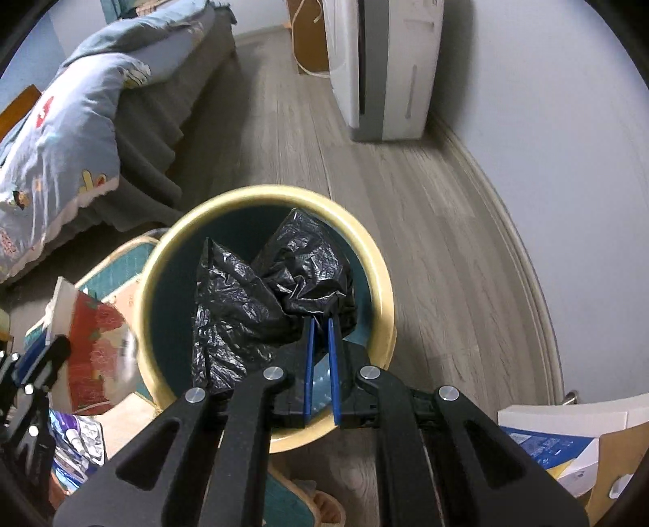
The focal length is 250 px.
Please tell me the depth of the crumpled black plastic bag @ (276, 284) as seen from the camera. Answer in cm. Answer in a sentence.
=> The picture puts the crumpled black plastic bag @ (276, 284) at a depth of 13.7 centimeters.
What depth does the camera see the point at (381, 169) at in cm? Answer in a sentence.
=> Judging by eye, the point at (381, 169) is 61.5 centimeters from the camera.
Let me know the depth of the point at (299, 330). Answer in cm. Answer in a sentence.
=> Looking through the camera, the point at (299, 330) is about 12.5 centimeters away.
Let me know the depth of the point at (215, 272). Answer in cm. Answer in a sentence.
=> In camera coordinates, the point at (215, 272) has a depth of 15.9 centimeters.
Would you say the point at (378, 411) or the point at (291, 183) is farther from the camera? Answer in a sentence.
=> Of the point at (378, 411) and the point at (291, 183), the one with the larger depth is the point at (291, 183).
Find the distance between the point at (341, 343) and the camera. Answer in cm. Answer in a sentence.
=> From the lens, the point at (341, 343) is about 9.6 centimeters away.
